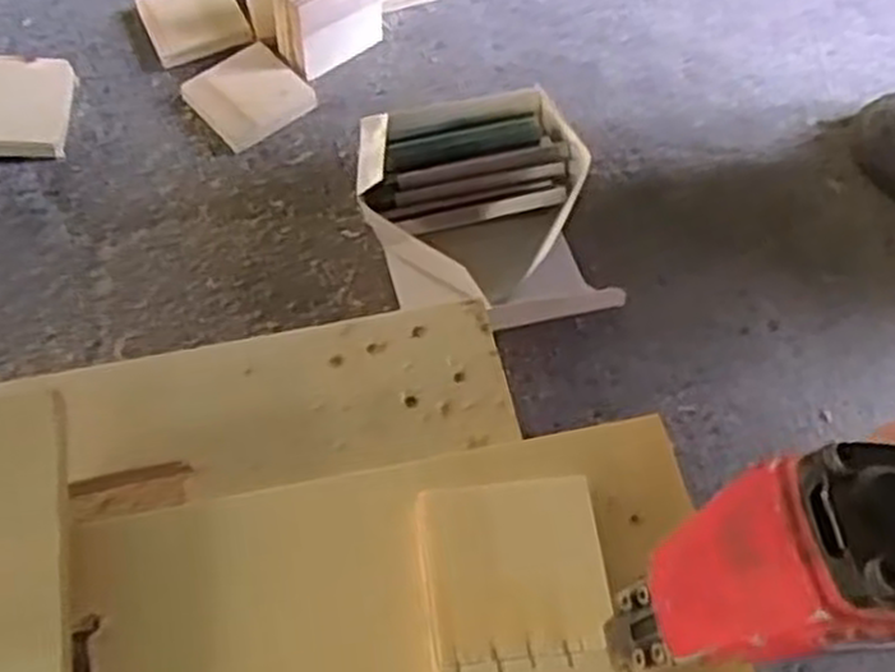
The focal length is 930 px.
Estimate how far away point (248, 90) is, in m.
0.696
